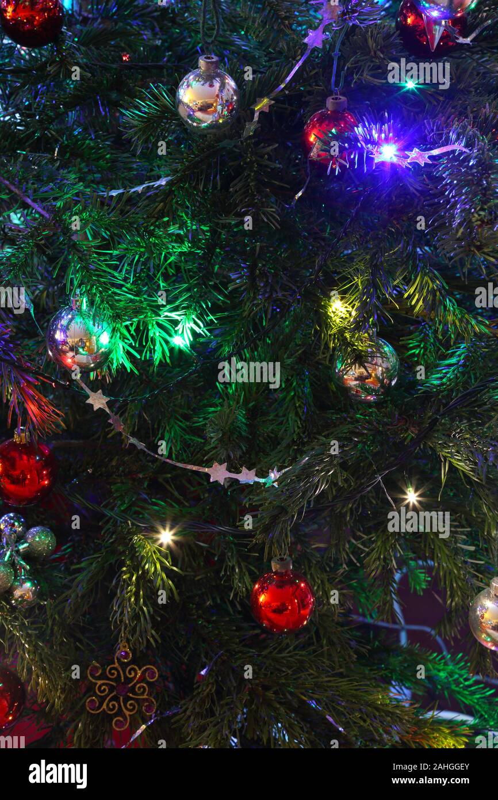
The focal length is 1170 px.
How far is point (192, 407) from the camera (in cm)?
116.5
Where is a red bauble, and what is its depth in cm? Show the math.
Position in the image: (338, 135)
Edges: (329, 172), (333, 96)
Span in pixels = √((333 − 329)² + (172 − 96)²) = 76 px
Actual span ≈ 6.5 cm
Distance from the camera = focal length × actual span ÷ span in pixels = 1170 × 6.5 ÷ 76 = 100.1 cm
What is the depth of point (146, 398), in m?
1.089
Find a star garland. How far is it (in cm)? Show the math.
Position in the image: (211, 471)
Edges: (77, 381), (276, 484)
Span in pixels = √((276 − 77)² + (484 − 381)²) = 224 px
Actual span ≈ 20.3 cm
Distance from the camera = focal length × actual span ÷ span in pixels = 1170 × 20.3 ÷ 224 = 106.0 cm
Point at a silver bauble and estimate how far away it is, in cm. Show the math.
Position in the image: (208, 96)
Edges: (207, 132), (209, 55)
Span in pixels = √((209 − 207)² + (132 − 55)²) = 77 px
Actual span ≈ 6.5 cm
Distance from the camera = focal length × actual span ÷ span in pixels = 1170 × 6.5 ÷ 77 = 98.8 cm
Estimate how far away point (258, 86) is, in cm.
103.8
